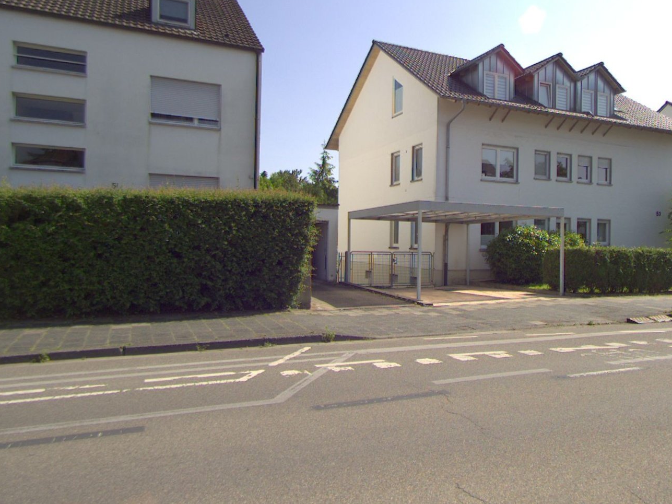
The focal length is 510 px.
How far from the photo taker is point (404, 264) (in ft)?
71.9

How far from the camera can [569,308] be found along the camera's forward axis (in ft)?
38.6

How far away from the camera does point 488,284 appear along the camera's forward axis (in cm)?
1752

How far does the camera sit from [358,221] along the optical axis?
87.4ft

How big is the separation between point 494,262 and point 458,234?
199 cm

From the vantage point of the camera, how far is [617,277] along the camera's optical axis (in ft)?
51.7

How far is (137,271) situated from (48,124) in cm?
759

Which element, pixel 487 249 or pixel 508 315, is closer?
pixel 508 315

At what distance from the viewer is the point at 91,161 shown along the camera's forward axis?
15545mm

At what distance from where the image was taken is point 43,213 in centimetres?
934

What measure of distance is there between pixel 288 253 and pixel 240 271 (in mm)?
1062

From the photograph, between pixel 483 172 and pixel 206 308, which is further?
pixel 483 172

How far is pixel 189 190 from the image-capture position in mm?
10093

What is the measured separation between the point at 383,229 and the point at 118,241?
1529cm

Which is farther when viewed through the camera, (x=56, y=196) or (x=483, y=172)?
(x=483, y=172)

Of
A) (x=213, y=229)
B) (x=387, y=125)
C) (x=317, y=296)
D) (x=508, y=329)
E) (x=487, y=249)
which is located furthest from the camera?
(x=387, y=125)

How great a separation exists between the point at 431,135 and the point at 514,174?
4.25 meters

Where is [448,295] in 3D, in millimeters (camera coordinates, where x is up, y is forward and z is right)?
(-1116, 13577, 3015)

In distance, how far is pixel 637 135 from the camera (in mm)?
23846

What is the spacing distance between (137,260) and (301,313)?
324 centimetres

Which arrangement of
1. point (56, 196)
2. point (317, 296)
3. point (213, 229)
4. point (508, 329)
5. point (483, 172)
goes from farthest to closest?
point (483, 172) → point (317, 296) → point (213, 229) → point (56, 196) → point (508, 329)

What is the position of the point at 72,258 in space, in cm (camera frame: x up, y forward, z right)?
(-11, 957, -471)

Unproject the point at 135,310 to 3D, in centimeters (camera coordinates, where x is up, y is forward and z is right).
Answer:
(-102, 968, -363)
